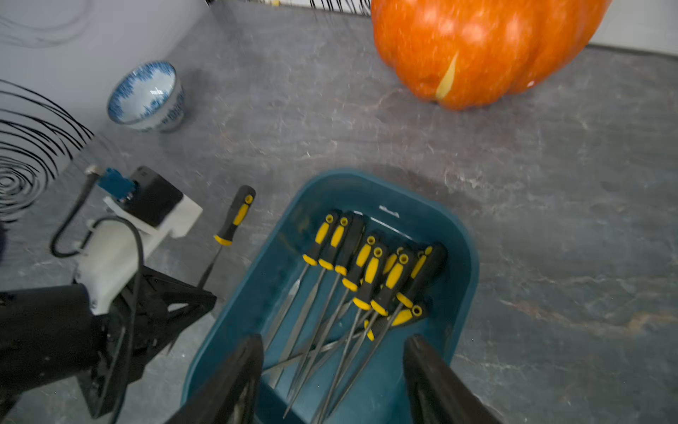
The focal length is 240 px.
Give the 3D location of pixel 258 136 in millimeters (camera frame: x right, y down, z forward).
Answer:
(-111, -105, 358)

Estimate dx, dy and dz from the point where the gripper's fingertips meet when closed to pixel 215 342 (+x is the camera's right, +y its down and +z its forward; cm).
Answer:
(-9.7, 5.1, 10.1)

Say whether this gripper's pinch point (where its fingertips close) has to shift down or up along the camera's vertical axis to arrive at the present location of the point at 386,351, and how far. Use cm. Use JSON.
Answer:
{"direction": "down", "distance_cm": 7.1}

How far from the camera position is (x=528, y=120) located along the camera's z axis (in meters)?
0.28

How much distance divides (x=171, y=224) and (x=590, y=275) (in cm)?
36.3

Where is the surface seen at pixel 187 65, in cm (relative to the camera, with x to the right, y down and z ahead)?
(-28.4, -26.8, 46.6)

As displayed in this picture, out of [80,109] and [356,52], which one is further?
[80,109]

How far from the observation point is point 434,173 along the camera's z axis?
0.923 feet

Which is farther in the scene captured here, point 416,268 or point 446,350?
point 416,268

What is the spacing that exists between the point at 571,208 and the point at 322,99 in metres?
0.32

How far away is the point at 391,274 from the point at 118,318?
20.6 centimetres

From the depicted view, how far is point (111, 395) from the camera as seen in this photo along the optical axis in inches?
6.01

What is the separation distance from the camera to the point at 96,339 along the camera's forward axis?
0.514 feet

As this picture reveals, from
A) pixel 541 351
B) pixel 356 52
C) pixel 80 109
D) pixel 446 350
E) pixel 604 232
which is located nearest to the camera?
pixel 446 350

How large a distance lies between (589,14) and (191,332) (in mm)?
473

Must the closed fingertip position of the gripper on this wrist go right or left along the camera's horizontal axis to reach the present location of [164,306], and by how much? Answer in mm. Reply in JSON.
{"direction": "left", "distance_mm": 123}

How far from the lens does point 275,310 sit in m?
0.25

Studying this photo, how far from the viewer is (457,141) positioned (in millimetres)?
290

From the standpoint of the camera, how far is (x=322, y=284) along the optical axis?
10.02 inches

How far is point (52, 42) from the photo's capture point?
0.40 m

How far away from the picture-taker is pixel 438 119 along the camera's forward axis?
307mm

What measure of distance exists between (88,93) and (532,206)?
0.74m

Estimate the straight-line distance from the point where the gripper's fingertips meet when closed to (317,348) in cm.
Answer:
15.2

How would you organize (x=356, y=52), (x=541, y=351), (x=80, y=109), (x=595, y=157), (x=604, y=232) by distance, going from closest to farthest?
(x=541, y=351)
(x=604, y=232)
(x=595, y=157)
(x=356, y=52)
(x=80, y=109)

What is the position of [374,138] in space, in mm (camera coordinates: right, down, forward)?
(56, -90, 316)

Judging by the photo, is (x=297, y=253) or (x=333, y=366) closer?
(x=333, y=366)

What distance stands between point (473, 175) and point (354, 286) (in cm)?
18.0
